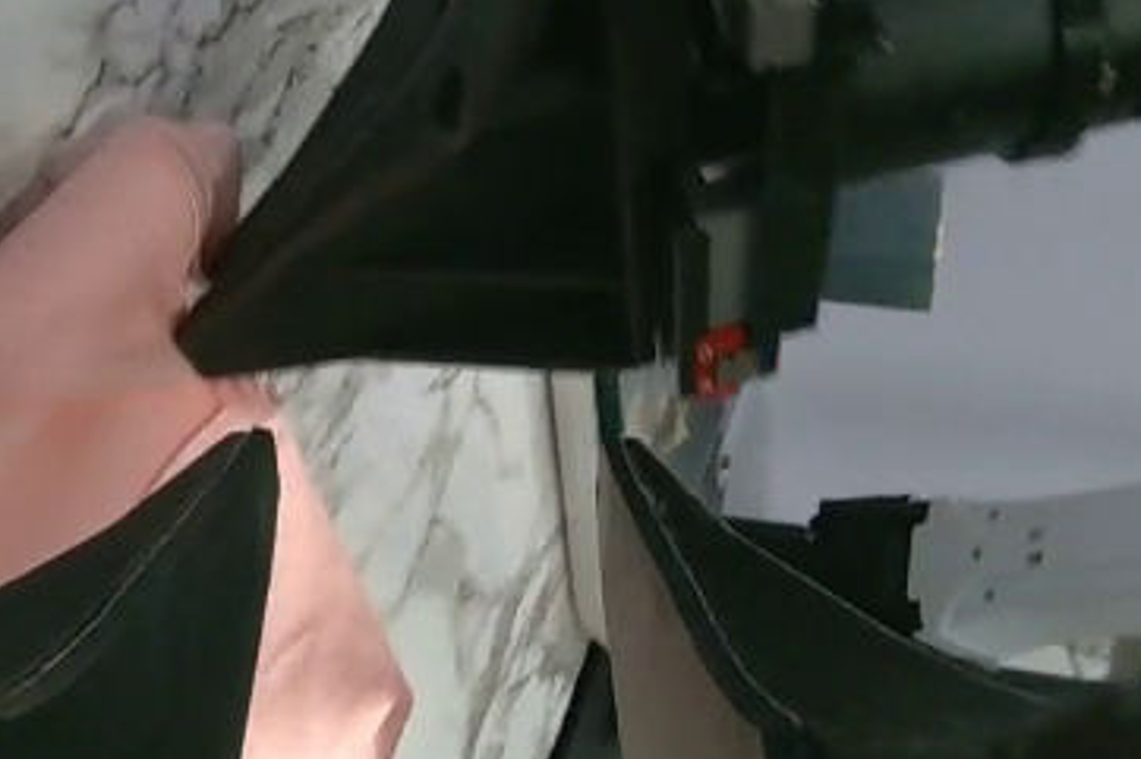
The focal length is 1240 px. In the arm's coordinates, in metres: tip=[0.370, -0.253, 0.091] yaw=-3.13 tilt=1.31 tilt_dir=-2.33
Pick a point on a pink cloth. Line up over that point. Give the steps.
Pink cloth: pixel (33, 404)
Spot straight below the gripper: (8, 425)
Error right in the picture ≈ 0.005 m
Error up in the picture ≈ 0.003 m
Picture right, in the arm's axes = (cos(yaw), sin(yaw)) = (cos(-3.13), sin(-3.13)) = (-1.000, -0.012)
Picture up, in the arm's axes = (-sin(yaw), cos(yaw)) = (0.012, -1.000)
Move = error right × picture right + error up × picture up = 0.005 × (-1.000, -0.012) + 0.003 × (0.012, -1.000) = (-0.005, -0.003) m
New position = tip + move = (0.370, -0.253) + (-0.005, -0.003) = (0.365, -0.256) m
Distance to move = √((-0.005)² + (-0.003)²) = 0.006 m
Lined up to begin with (within 0.02 m)? 0.006 < 0.02, so yes
